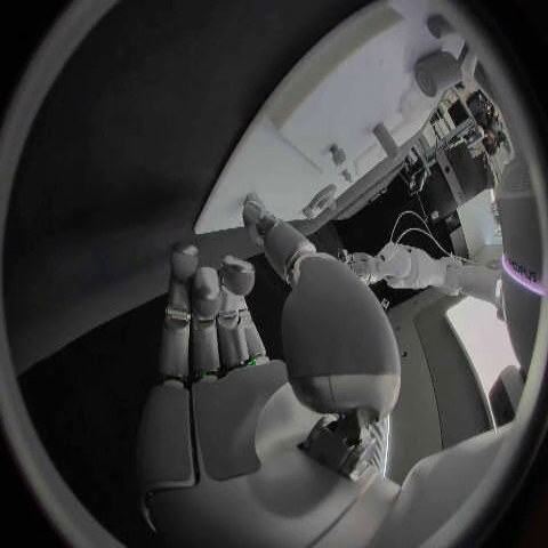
the surface at (224, 107) observed depth: 6 cm.
deeper object, the surface at (315, 153) vs the surface at (190, 175): The surface at (315, 153).
distance from camera to the surface at (273, 105): 7 cm.
